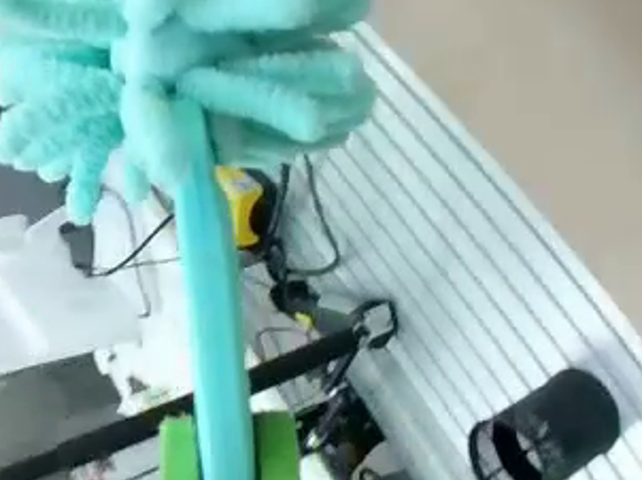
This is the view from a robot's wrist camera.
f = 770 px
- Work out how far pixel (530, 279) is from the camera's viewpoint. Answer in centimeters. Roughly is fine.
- About 62 centimeters.
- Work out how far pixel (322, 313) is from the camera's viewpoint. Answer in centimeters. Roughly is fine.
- About 86 centimeters.
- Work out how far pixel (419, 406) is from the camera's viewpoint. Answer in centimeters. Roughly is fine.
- About 80 centimeters.
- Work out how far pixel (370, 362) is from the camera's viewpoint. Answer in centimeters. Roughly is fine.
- About 85 centimeters.
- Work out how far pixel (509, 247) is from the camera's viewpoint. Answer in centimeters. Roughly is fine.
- About 63 centimeters.
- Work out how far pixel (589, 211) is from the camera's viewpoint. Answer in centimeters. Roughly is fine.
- About 38 centimeters.
